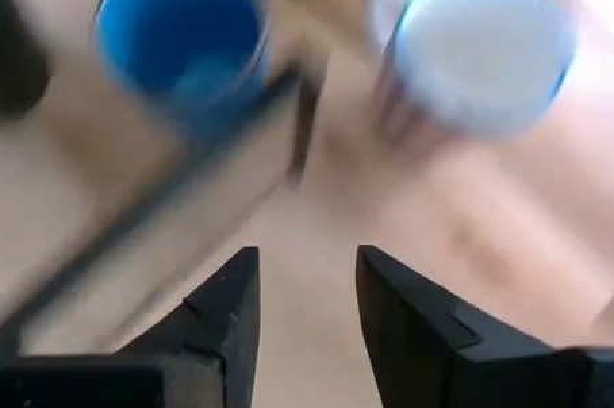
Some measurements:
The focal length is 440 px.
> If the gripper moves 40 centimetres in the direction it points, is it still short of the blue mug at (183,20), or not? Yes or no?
no
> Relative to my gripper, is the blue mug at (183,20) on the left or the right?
left
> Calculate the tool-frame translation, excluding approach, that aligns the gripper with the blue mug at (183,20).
left 6.7 centimetres; up 5.8 centimetres
